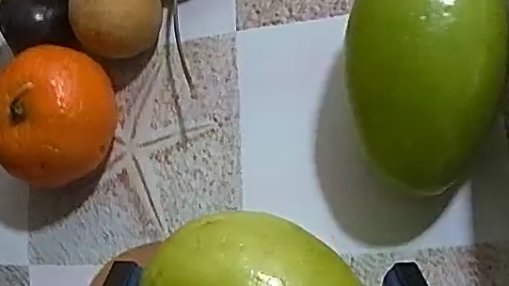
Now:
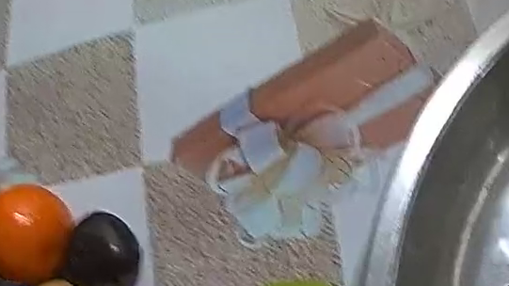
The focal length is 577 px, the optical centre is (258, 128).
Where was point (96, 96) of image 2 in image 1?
out of view
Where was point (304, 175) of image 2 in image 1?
out of view
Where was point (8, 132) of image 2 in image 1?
out of view
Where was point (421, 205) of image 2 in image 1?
out of view
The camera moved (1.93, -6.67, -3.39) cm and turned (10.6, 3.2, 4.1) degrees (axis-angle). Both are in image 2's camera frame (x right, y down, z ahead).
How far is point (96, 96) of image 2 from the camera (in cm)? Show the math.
Same point in image 1: out of view, so can't triangulate
Depth by eye ≈ 23.1 cm
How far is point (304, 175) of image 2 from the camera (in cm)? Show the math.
Same point in image 1: out of view, so can't triangulate
Depth by eye ≈ 19.9 cm
